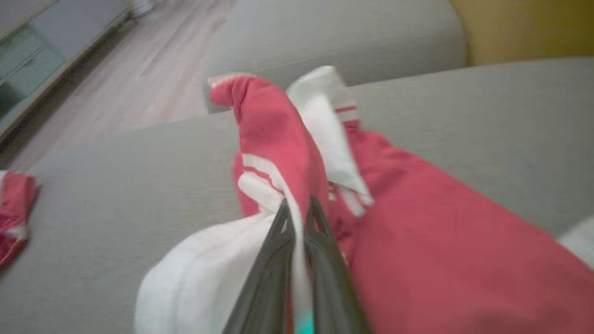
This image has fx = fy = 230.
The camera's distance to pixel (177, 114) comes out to 111.8 cm.
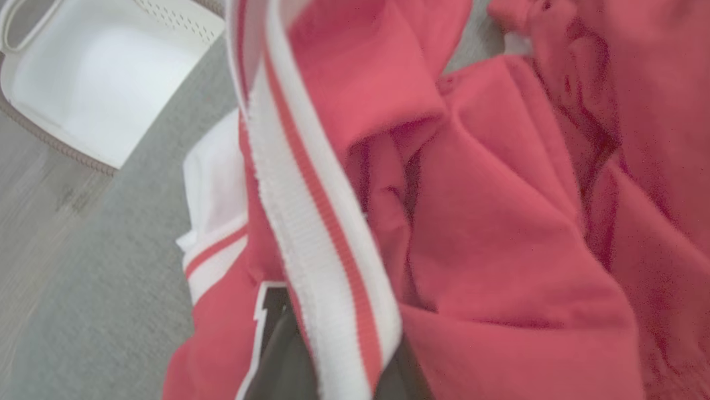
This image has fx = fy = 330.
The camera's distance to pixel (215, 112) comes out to 16.1 cm.
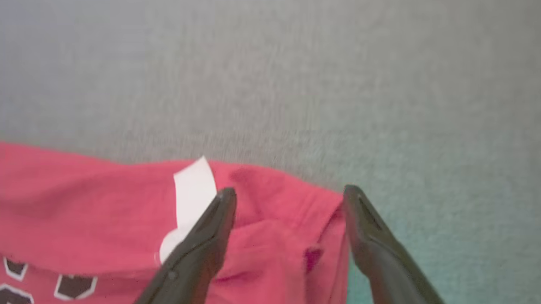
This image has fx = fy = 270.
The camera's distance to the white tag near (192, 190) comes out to 16.0 cm.
